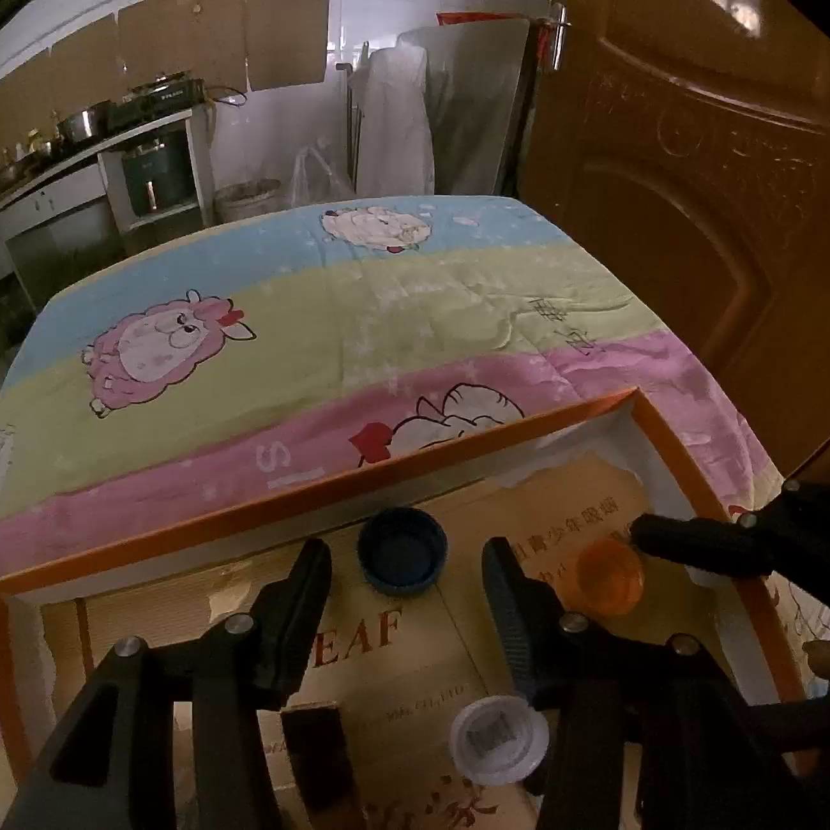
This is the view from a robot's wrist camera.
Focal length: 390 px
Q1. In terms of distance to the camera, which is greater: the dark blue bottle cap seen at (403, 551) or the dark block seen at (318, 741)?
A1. The farther one is the dark blue bottle cap.

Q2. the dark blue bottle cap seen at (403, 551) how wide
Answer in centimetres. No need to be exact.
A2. Just about 3 centimetres.

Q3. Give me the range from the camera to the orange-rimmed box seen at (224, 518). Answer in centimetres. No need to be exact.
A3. It's about 11 centimetres away.

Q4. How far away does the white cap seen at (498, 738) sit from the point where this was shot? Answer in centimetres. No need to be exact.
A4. 9 centimetres or so.

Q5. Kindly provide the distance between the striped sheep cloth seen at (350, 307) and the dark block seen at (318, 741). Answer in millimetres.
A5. Just about 217 millimetres.

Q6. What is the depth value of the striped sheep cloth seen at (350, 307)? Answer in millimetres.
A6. Approximately 224 millimetres.

